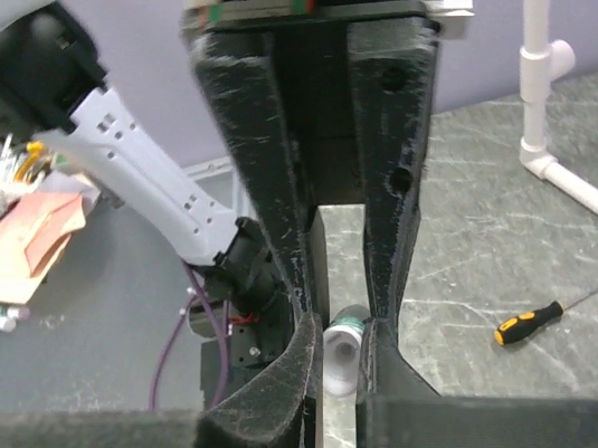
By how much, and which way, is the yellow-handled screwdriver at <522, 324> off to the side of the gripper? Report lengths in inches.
Right 6.9 in
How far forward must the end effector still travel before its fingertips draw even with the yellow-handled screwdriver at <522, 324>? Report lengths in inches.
8.7 in
